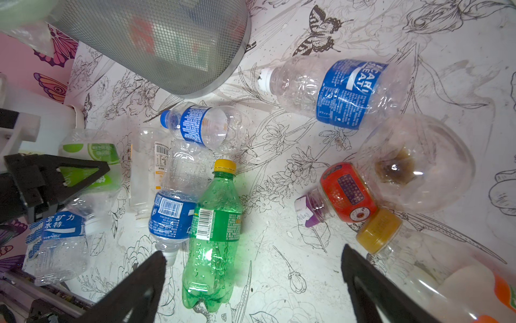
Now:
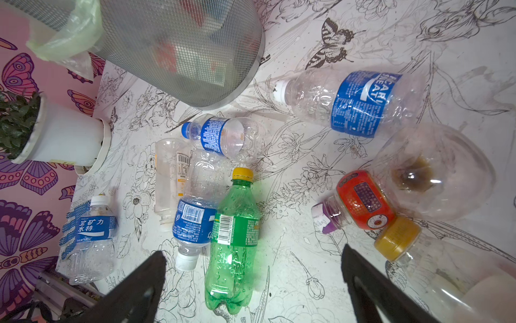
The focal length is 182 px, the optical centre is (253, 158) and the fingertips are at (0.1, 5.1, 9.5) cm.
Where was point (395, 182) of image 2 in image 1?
[378, 174]
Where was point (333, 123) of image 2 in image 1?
[319, 114]
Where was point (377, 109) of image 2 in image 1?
[362, 99]
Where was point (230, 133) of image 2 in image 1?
[212, 123]
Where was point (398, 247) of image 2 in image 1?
[379, 240]
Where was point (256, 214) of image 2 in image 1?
[239, 208]
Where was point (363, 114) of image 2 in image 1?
[348, 104]
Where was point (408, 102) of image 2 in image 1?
[393, 93]
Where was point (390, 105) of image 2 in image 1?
[376, 96]
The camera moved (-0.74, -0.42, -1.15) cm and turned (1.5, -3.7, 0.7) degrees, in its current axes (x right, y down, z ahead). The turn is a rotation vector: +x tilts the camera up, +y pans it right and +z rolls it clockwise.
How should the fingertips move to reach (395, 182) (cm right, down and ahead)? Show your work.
Same point in image 1: (378, 174)
Lens distortion: small
Corrected for the turn = (378, 174) rotated by (-1.5, 3.7, -0.7) degrees = (397, 178)
Disparity in y = 178 − 182 = -4 px, too small to triangulate
Depth ≈ 16.9 cm
Right of the camera ≈ 13.3 cm
Down from the camera ≈ 2.1 cm
Offset = (right, down, depth) − fingertips = (13.3, 2.1, 16.9) − (0.1, 5.1, 9.5) = (13.2, -3.0, 7.4) cm
Between the fingers? no
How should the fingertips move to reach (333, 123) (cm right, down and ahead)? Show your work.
Same point in image 1: (319, 114)
Lens distortion: small
Corrected for the turn = (319, 114) rotated by (-1.5, 3.7, -0.7) degrees = (332, 117)
Disparity in y = 117 − 123 = -6 px, too small to triangulate
Depth ≈ 21.3 cm
Right of the camera ≈ 9.5 cm
Down from the camera ≈ -3.8 cm
Offset = (right, down, depth) − fingertips = (9.5, -3.8, 21.3) − (0.1, 5.1, 9.5) = (9.4, -8.9, 11.8) cm
Between the fingers? no
